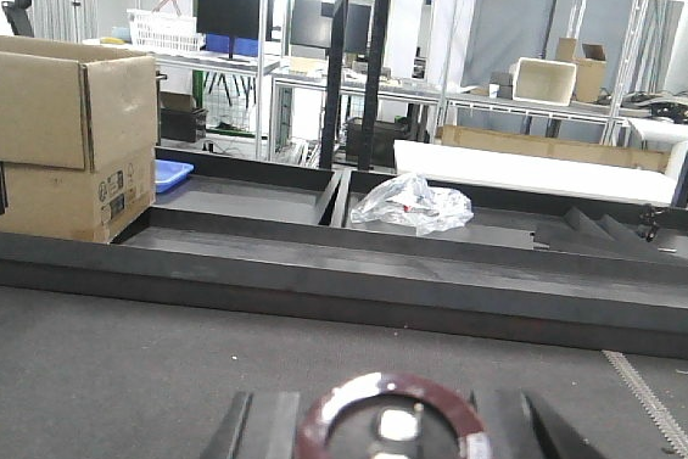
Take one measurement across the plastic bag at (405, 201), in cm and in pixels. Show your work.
Real size ≈ 28.4 cm
Edges: (368, 194), (473, 216)
Size in pixels = √((473 − 368)² + (216 − 194)²) = 107 px
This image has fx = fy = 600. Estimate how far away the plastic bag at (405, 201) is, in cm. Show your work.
Depth = focal length × real size ÷ size in pixels = 600 × 28.4 ÷ 107 = 159.3 cm
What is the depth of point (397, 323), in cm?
81.5
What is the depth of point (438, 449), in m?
0.091
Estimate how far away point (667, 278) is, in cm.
108.4
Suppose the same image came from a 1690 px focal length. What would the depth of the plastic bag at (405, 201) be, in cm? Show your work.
Depth = focal length × real size ÷ size in pixels = 1690 × 28.4 ÷ 107 = 448.6 cm
